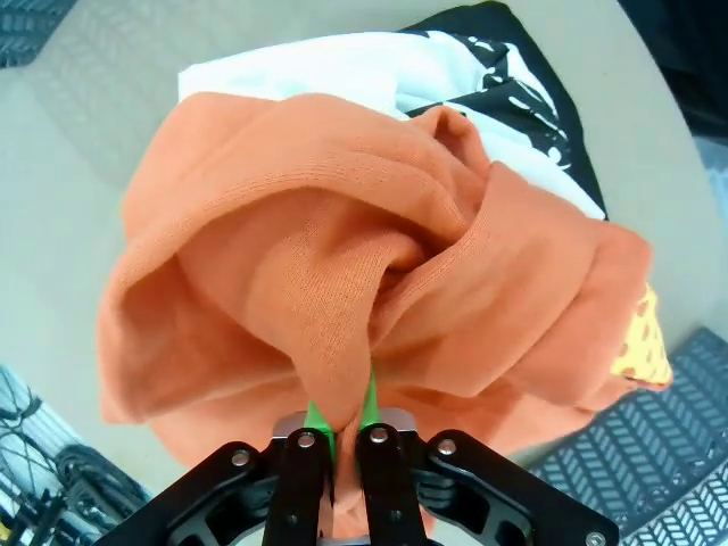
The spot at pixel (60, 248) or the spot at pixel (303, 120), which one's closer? the spot at pixel (303, 120)
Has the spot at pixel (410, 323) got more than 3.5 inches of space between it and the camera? yes
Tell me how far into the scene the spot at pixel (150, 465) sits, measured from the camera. 13.6 inches
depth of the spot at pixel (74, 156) 9.2 inches
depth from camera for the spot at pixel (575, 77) 8.7 inches
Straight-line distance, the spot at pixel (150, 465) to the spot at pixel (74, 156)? 11.6 inches
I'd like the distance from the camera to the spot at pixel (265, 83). 6.2 inches
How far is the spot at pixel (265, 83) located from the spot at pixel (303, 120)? 2.8 inches
